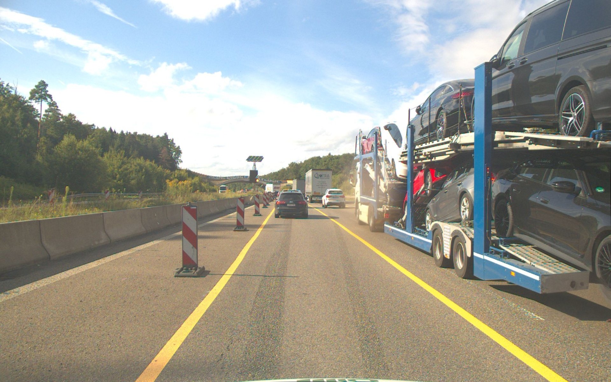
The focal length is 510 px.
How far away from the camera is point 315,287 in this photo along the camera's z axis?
8.26 metres

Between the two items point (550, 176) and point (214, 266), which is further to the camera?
point (214, 266)

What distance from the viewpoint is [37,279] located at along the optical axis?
330 inches

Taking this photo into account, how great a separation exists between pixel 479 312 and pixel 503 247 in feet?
6.89

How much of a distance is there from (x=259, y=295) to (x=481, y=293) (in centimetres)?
339

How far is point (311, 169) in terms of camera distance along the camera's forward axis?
207ft

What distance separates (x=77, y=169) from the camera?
64.1 metres

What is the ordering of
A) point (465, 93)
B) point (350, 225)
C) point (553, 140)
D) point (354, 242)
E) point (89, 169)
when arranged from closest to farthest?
point (553, 140), point (465, 93), point (354, 242), point (350, 225), point (89, 169)

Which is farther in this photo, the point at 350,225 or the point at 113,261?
the point at 350,225

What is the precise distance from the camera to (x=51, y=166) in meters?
62.4

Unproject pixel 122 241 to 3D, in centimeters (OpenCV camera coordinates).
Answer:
(-552, 148, 1506)

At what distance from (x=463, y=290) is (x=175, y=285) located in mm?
4685

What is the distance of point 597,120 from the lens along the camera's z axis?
19.3 feet

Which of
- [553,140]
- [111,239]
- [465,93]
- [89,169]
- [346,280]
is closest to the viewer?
[553,140]

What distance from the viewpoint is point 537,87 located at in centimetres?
768

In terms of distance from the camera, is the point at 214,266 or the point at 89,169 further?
the point at 89,169

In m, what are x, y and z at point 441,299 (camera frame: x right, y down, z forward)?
(1.87, 1.52, 7.34)

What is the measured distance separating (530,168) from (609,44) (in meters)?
2.67

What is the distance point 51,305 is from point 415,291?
5202mm

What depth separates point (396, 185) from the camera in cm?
1675

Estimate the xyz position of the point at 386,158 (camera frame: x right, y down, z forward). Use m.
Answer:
(2.52, -0.94, 17.06)

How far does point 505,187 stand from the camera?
25.6ft

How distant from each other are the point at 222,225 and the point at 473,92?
13.9m
